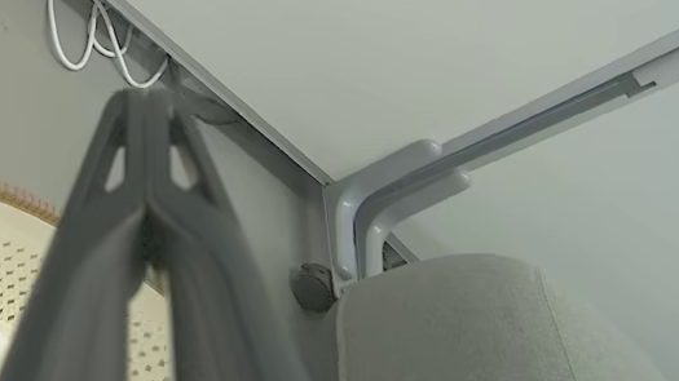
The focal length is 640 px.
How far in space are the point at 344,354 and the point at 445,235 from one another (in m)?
0.44

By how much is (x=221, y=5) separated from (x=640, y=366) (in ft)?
1.97

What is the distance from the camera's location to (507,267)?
75.4cm

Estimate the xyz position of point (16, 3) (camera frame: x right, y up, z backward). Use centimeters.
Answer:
(-39.4, 22.7, -69.9)

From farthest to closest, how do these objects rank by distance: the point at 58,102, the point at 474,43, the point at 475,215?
1. the point at 475,215
2. the point at 474,43
3. the point at 58,102

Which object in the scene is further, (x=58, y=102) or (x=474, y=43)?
(x=474, y=43)

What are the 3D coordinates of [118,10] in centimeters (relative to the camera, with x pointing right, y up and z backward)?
(-28.4, 23.4, -77.9)

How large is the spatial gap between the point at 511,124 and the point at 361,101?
0.684 feet

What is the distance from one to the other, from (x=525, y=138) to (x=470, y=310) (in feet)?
1.16

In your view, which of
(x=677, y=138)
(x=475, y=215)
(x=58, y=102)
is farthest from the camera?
(x=475, y=215)

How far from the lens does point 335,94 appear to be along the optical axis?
910 mm

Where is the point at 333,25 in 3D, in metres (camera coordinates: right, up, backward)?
(-0.003, 0.212, -0.819)

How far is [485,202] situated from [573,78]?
257 millimetres

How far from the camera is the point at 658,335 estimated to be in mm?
1352

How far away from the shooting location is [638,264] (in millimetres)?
1197

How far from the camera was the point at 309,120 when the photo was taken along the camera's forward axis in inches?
37.18

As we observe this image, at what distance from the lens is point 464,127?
96.5 centimetres

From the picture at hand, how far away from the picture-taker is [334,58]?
0.86 metres

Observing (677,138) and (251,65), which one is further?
(677,138)

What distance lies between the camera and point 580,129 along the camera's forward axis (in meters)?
0.97

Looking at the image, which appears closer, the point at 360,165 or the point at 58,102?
the point at 58,102

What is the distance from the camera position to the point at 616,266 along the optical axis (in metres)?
1.20

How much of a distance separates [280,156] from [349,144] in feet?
0.51
